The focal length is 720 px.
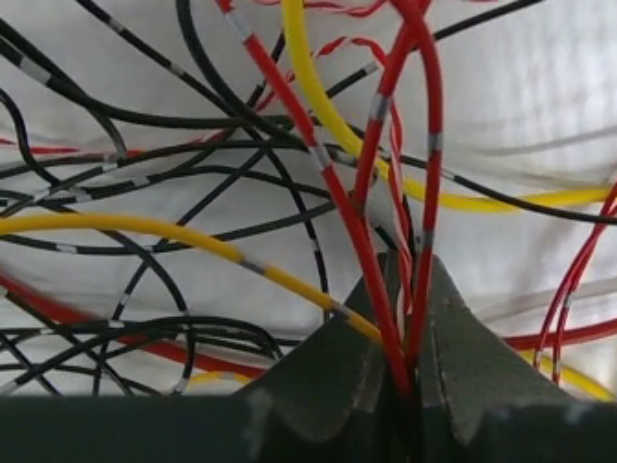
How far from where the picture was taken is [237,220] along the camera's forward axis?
201 mm

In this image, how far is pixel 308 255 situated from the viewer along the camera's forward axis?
0.660 ft

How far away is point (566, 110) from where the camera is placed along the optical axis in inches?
7.03

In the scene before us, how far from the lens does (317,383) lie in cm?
8.3

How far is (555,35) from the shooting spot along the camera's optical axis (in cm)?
16.9

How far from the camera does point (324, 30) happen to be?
0.565ft

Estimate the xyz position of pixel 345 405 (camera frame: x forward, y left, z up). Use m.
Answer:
(0.075, -0.003, -0.018)

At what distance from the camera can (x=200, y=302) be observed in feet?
0.693

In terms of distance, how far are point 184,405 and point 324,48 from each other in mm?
149

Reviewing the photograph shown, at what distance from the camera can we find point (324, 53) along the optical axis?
17.5 centimetres

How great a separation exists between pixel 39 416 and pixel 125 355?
192 mm

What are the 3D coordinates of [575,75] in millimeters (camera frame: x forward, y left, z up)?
(174, -67, 39)

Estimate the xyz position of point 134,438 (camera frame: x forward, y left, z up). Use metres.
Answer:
(0.034, 0.008, -0.009)

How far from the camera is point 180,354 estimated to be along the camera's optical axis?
0.220 m

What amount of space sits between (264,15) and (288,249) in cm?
6.5
